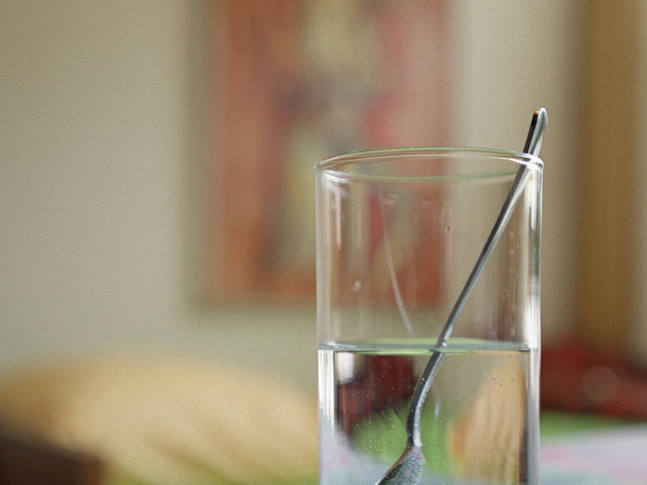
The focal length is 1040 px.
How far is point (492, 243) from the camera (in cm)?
28.1
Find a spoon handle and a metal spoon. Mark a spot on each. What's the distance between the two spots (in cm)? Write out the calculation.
Spoon handle: pixel (473, 278), depth: about 28.0 cm
Metal spoon: pixel (414, 449), depth: about 27.5 cm
Gap across the image: about 4.8 cm
Depth gap = 28.0 - 27.5 = 0.5 cm
Distance = sqrt(gap across the image^2 + depth gap^2) = sqrt(4.8^2 + 0.5^2) = 4.8 cm
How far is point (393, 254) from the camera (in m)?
0.292
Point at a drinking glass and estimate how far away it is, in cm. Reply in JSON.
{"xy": [470, 390], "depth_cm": 27.8}
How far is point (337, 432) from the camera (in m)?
0.285
